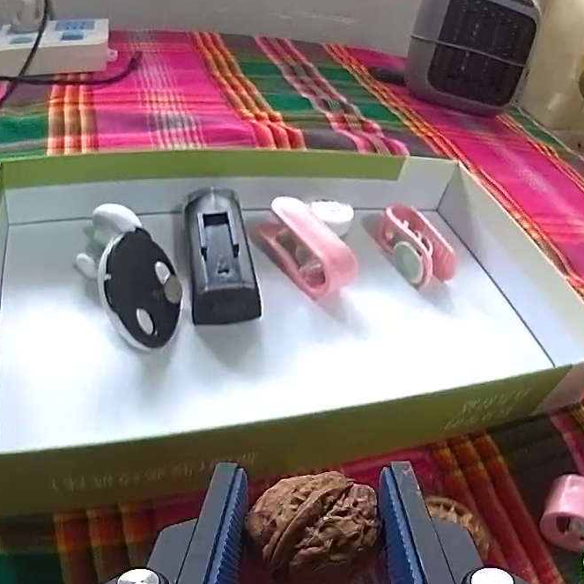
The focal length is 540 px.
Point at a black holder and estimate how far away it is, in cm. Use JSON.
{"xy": [222, 258], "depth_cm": 20.8}
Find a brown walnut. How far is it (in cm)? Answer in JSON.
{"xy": [314, 528], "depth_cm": 10.6}
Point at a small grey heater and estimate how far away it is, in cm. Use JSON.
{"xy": [471, 38], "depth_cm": 41.6}
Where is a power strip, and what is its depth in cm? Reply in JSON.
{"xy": [22, 47], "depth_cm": 32.3}
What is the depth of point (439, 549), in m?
0.09
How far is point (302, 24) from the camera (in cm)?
58.5
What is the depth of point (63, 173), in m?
0.21
